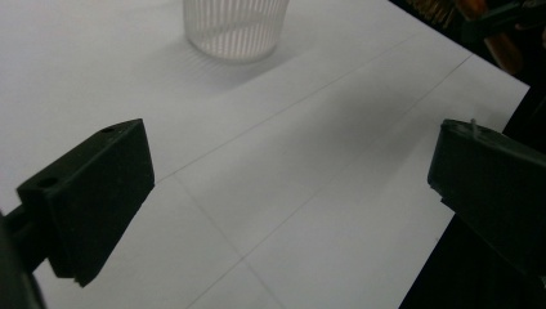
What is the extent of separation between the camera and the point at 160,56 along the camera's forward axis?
1.050ft

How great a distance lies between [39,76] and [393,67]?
0.441 m

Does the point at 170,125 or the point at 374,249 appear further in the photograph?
the point at 170,125

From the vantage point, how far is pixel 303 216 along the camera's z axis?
0.795 feet

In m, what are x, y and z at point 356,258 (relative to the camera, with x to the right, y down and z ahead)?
(0.070, 0.087, 0.231)

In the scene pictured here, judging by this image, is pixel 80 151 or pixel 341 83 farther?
pixel 341 83

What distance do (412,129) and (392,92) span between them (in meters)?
0.067

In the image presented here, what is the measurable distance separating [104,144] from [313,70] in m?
0.335

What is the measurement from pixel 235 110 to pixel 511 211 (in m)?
0.260

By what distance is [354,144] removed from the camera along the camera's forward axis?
1.011 feet

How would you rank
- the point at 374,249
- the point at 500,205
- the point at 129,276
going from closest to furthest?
the point at 500,205, the point at 129,276, the point at 374,249

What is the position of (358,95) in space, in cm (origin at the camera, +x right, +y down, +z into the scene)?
(11.3, -7.5, 36.1)

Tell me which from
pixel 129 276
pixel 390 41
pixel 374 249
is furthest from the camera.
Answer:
pixel 390 41

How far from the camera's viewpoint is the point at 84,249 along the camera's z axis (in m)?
0.060

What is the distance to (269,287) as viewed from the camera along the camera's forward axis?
20.3 centimetres

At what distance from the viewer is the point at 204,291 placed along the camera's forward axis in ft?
0.630

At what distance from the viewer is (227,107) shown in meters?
0.297

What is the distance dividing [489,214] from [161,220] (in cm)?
20.4

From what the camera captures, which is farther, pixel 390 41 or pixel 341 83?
pixel 390 41

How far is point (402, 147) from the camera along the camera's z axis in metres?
0.323

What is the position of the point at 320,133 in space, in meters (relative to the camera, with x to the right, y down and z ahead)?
(0.053, -0.023, 0.307)

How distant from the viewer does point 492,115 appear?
412 mm

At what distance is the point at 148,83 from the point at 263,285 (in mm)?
228
